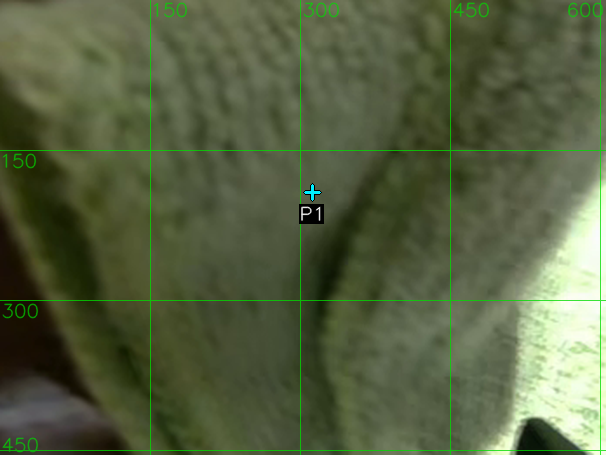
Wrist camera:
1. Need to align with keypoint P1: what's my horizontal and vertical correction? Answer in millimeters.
left: 4, then up: 46
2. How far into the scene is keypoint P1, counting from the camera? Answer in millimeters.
73
